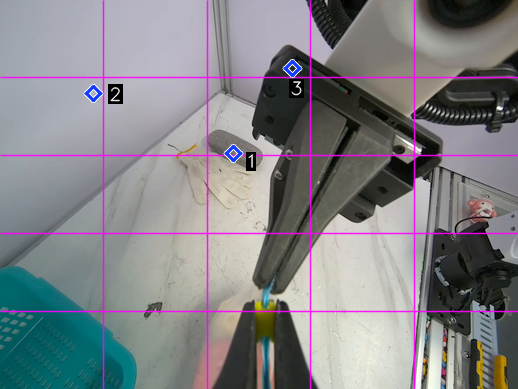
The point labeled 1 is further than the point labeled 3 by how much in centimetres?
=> 45.8 centimeters.
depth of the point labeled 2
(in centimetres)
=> 45.1 centimeters.
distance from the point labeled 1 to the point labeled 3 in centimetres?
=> 46.6 centimeters.
